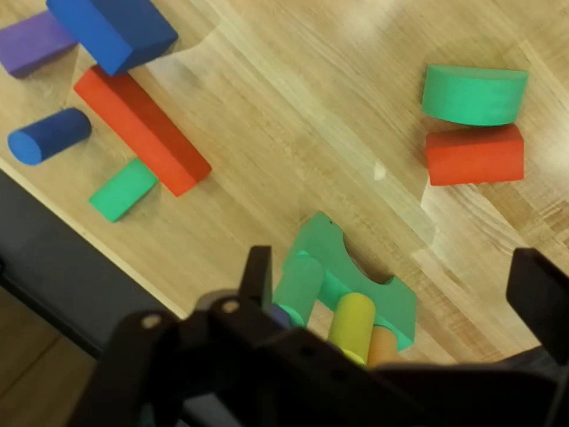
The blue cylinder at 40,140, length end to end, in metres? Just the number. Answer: 0.087
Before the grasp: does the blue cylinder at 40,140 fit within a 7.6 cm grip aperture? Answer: yes
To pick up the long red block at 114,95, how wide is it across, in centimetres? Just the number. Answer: 5.0
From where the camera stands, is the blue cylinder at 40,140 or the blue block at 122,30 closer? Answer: blue block
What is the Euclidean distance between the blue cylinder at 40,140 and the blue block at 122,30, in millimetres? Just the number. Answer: 158
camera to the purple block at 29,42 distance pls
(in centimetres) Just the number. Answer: 41.9
